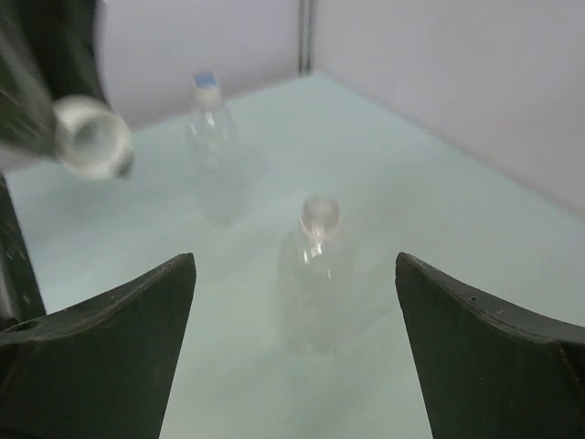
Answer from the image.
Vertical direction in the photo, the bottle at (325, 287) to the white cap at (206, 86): up.
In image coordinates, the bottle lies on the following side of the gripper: right.
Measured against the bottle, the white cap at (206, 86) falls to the left in the image.
